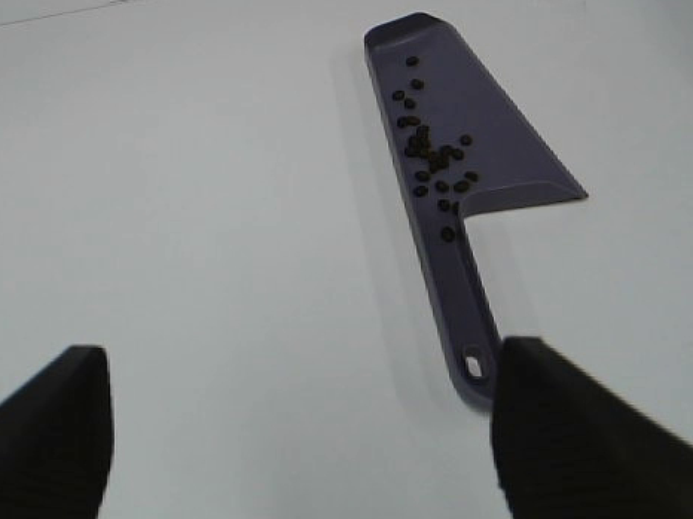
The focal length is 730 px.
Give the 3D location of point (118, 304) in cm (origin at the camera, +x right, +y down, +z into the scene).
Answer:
(-14.1, 2.8, 44.8)

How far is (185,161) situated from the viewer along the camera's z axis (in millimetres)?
519

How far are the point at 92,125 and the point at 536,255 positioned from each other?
13.24 inches

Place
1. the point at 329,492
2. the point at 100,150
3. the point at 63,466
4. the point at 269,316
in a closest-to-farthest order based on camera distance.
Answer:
the point at 63,466 < the point at 329,492 < the point at 269,316 < the point at 100,150

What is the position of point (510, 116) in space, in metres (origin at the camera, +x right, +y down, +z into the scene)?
(0.118, -0.103, 0.533)

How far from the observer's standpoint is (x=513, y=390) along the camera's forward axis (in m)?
0.114

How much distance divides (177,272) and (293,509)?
0.166m

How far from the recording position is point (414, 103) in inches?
21.39

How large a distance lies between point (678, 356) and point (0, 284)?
0.401m

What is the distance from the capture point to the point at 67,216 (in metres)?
0.492

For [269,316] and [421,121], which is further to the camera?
[421,121]

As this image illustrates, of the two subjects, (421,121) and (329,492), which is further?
(421,121)

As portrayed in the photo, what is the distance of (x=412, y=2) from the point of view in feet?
2.045

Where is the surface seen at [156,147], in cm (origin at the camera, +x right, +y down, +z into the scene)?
(-14.0, -8.2, 52.9)

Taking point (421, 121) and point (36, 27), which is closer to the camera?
point (421, 121)

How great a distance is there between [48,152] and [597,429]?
51.5 centimetres

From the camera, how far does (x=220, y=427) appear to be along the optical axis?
0.397 metres

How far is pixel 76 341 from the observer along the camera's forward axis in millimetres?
433

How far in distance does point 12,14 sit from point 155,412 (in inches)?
17.12

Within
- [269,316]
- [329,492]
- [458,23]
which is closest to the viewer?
[329,492]

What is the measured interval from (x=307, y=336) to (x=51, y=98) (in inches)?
12.10

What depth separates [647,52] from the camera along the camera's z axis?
56.9 centimetres

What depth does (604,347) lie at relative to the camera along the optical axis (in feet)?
1.374
